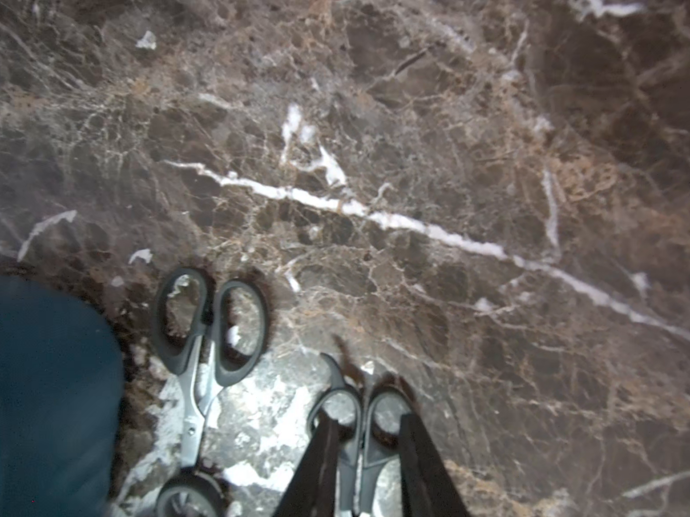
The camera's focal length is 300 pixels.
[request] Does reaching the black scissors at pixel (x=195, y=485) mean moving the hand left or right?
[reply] left
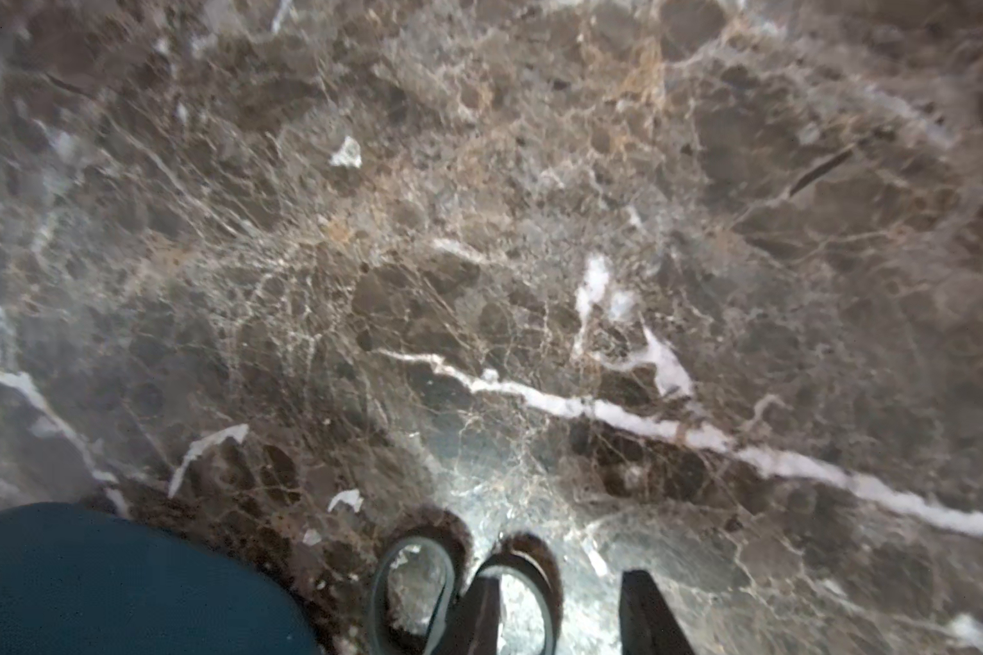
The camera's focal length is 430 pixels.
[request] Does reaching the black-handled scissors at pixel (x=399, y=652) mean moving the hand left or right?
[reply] left
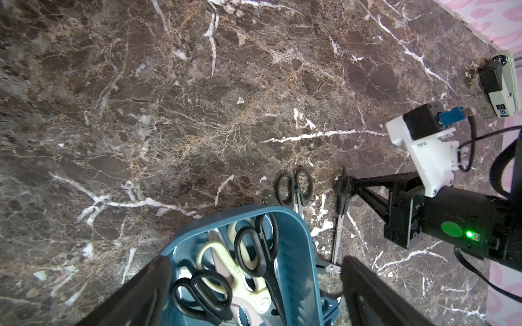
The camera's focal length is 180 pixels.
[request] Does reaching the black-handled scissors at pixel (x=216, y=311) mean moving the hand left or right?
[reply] left
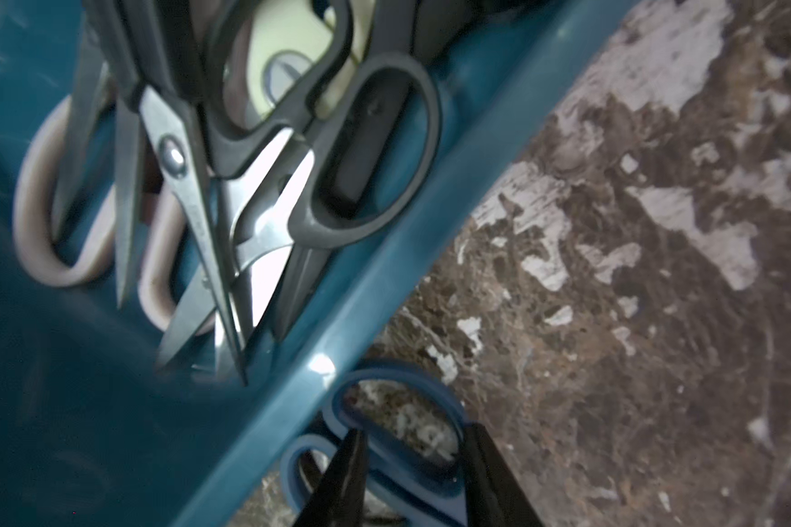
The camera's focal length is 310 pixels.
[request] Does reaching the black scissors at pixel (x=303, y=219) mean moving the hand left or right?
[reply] left
